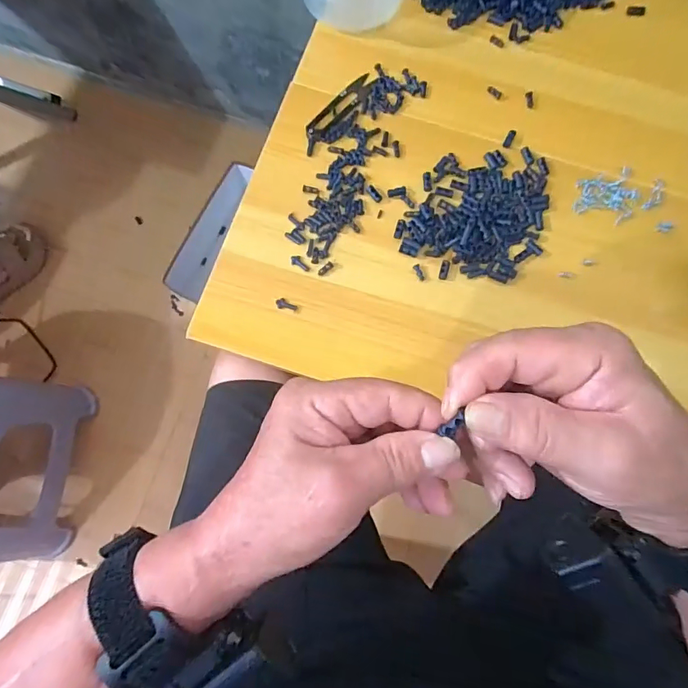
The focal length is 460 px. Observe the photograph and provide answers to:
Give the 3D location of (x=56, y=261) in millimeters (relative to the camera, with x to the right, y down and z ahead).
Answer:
(-605, -174, 976)

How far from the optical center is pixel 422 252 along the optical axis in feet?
1.47

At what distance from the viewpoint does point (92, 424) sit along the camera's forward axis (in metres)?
0.94

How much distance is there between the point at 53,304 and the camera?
96.9 cm

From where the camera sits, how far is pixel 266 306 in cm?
43.6

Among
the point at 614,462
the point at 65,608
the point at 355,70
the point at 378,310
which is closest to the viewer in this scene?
the point at 614,462

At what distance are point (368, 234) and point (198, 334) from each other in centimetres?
18.9

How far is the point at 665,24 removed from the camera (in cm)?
50.4

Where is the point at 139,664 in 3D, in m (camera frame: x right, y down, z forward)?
(-0.088, 0.137, 0.198)

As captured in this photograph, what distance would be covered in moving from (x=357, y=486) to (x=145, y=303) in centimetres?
94.7

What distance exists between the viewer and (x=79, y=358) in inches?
37.31

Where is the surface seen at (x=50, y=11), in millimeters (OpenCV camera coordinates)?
(-597, -677, 941)

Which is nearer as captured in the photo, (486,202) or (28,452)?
(486,202)

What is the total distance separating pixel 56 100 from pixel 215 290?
893 millimetres

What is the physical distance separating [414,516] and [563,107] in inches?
27.43

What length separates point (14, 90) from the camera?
3.096 feet

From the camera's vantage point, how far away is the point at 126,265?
3.308 feet

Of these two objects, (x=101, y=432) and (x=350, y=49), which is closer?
(x=350, y=49)

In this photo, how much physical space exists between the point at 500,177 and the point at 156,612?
45.4 centimetres

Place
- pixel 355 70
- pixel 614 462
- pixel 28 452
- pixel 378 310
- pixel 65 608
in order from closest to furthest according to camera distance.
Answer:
1. pixel 614 462
2. pixel 65 608
3. pixel 378 310
4. pixel 355 70
5. pixel 28 452

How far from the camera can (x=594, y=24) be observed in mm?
508

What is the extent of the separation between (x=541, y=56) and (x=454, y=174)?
0.577 ft
